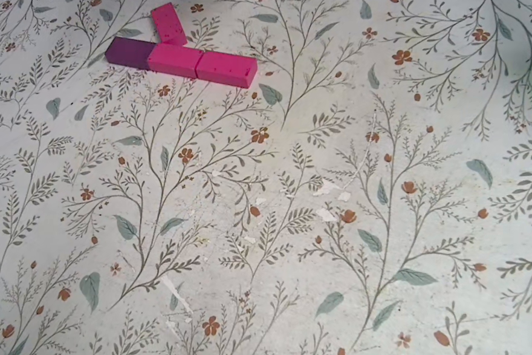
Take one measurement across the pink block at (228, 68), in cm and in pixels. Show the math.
True size ~ 6.3 cm
Edges: (198, 63), (255, 74)
Apparent size = sqrt((255 - 198)**2 + (74 - 63)**2) = 58 px
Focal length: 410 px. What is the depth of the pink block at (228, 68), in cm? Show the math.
Depth = focal length * true size / apparent size = 410 * 6.3 / 58 = 44.5 cm
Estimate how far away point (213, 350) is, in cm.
31.4
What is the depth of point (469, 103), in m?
0.37
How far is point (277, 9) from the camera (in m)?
0.47
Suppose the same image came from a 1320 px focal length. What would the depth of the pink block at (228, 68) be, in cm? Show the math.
Depth = focal length * true size / apparent size = 1320 * 6.3 / 58 = 143.4 cm
